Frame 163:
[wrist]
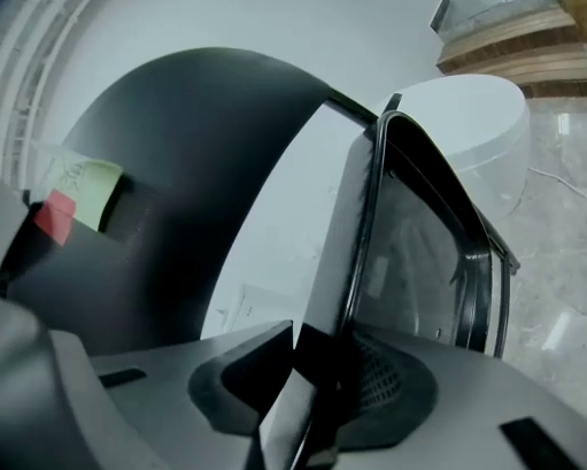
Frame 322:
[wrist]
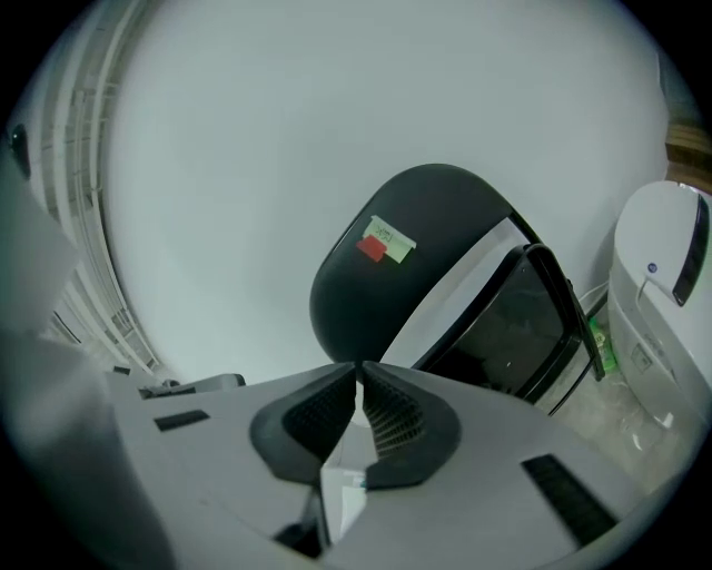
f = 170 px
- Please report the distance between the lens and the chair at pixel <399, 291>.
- Around 285 mm.
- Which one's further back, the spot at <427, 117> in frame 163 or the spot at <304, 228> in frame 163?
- The spot at <304, 228> in frame 163.
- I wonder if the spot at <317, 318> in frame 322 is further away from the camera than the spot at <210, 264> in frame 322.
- No.
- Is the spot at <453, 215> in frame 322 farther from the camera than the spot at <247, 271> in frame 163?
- No.
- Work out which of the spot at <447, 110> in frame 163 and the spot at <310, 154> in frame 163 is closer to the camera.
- The spot at <447, 110> in frame 163.
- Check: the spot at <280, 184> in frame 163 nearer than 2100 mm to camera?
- Yes.
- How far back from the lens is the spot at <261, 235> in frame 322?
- Around 394 mm.
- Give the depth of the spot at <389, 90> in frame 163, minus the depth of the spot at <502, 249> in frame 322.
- 472 mm.
